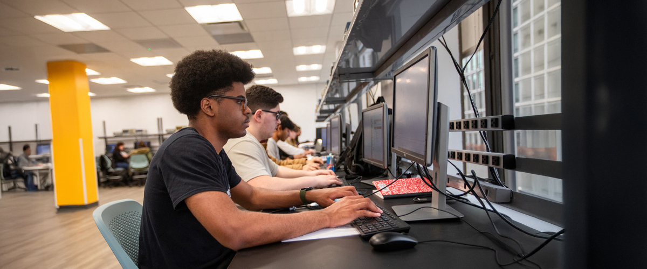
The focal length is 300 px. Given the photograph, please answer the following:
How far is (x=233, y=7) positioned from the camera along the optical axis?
12.6ft

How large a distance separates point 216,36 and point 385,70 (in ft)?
12.2

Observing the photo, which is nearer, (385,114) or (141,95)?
(385,114)

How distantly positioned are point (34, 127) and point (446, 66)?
44.2ft

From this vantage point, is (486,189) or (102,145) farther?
(102,145)

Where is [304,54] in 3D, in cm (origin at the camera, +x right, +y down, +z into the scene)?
(-39, -168, 633)

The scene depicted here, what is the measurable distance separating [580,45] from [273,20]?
4.46 metres

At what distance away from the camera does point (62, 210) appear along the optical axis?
5078mm

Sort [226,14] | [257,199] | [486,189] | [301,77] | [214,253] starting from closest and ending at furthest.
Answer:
[214,253]
[486,189]
[257,199]
[226,14]
[301,77]

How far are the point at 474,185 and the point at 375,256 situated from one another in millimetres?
478

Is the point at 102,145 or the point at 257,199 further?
the point at 102,145

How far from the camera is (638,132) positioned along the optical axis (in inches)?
9.7

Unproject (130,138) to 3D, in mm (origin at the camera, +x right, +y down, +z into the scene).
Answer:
(-6589, 138, 10297)

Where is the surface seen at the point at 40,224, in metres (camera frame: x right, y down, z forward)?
(-3.84, 1.22, 4.09)

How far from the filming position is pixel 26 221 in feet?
14.0

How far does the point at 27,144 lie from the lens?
10180 mm

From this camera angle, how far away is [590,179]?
251 millimetres

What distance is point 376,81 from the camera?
240 cm

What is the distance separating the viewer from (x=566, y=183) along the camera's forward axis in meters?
0.26

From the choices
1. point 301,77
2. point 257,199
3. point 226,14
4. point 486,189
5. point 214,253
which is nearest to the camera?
point 214,253

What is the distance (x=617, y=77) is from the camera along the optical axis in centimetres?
25

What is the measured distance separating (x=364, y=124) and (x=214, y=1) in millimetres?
2771

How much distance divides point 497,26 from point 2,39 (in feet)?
20.2
